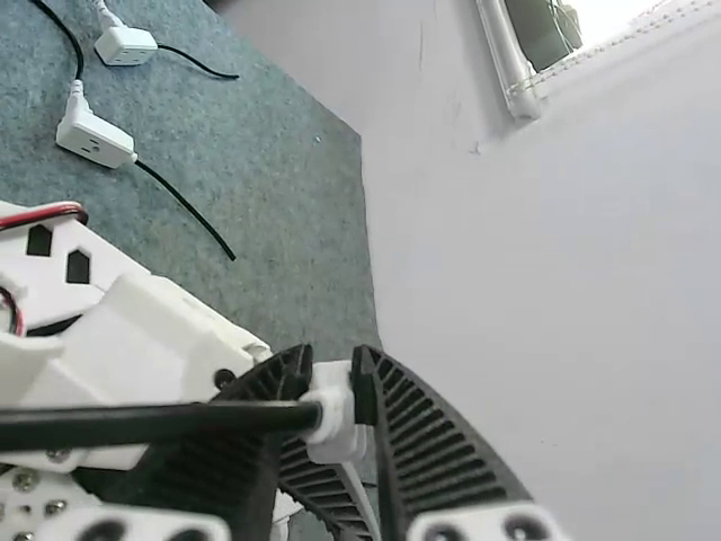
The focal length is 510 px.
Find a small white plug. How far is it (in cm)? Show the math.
Location: (124, 45)
Edges: (126, 27), (126, 65)
Apparent size = 65 - 27 = 38 px
Real size ≈ 3.2 cm
Distance from the camera = focal length × real size / apparent size = 510 × 3.2 / 38 = 42.9 cm
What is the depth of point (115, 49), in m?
0.436
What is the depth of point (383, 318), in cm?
66.1
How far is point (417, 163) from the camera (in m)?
0.709
